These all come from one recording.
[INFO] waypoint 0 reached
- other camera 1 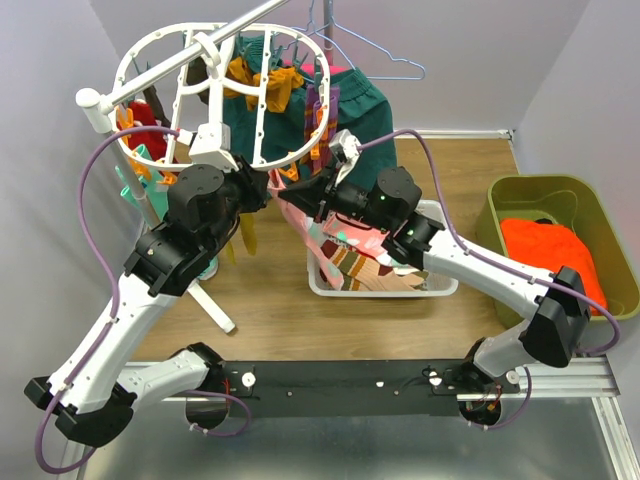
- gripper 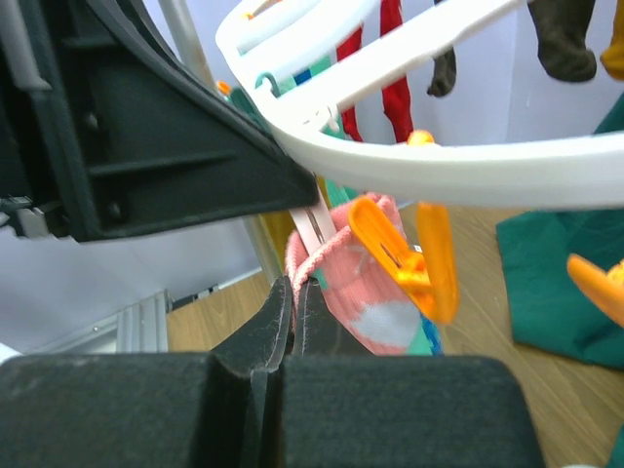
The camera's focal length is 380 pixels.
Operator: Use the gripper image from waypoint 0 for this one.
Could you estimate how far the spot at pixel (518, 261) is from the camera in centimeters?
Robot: 55.0
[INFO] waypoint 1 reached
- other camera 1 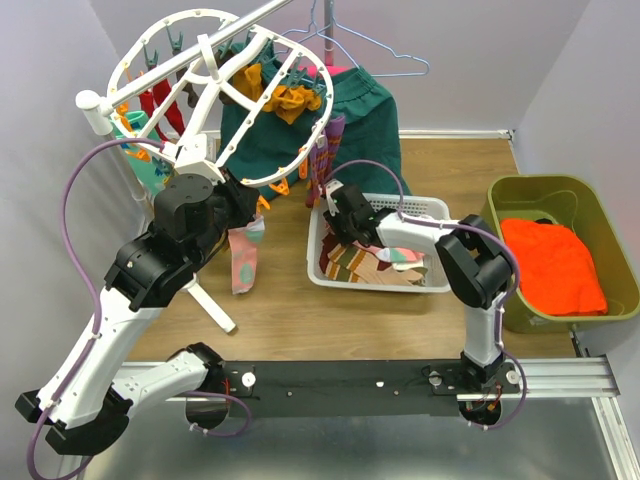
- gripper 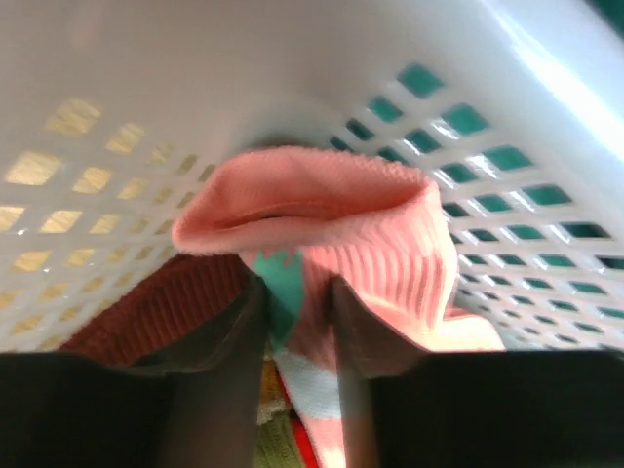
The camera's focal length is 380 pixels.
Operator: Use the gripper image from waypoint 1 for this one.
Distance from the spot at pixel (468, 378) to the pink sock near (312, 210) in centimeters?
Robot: 11.8
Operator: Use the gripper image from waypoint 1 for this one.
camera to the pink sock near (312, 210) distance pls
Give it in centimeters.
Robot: 14.8
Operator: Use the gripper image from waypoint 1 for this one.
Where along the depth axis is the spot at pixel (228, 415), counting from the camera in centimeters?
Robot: 7.9
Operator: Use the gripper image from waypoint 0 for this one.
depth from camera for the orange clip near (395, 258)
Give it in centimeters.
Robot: 12.8
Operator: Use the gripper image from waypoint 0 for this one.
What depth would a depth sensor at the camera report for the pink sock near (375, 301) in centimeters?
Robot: 15.7
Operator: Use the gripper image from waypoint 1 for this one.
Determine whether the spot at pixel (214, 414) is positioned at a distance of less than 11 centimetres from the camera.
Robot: yes
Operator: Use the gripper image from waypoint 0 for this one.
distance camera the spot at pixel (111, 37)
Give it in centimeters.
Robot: 11.5
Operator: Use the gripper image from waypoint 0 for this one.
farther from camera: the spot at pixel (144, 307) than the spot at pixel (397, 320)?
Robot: yes
